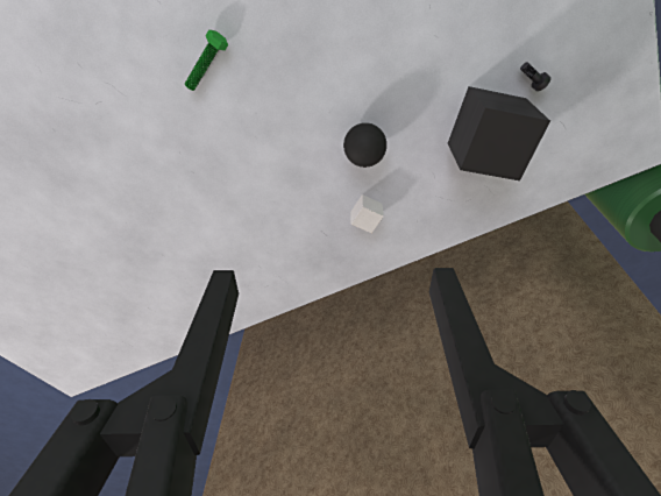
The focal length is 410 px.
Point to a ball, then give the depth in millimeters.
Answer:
(364, 144), 348 millimeters

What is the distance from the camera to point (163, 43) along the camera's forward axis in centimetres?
33.9

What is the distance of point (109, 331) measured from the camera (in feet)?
1.87

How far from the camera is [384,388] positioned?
0.79m

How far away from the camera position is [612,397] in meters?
0.57

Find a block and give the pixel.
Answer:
[496, 134]

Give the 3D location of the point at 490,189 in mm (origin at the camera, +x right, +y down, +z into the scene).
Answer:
(167, -61, 413)

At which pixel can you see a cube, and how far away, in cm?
(367, 213), 40.8 cm

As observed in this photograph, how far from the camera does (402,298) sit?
933 mm

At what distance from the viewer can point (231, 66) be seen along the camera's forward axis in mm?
348

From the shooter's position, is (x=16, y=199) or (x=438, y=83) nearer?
(x=438, y=83)

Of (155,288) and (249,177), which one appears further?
(155,288)

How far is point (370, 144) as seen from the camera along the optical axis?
1.142 ft

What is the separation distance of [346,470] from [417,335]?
0.28m

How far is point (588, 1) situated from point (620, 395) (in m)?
0.53

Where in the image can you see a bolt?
[206, 57]

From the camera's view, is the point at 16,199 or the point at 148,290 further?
the point at 148,290

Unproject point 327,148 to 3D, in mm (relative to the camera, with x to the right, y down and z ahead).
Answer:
(-2, -97, 392)

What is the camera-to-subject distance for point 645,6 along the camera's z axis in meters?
0.31

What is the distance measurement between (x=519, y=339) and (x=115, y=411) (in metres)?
0.75

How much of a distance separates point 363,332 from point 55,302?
1.932ft
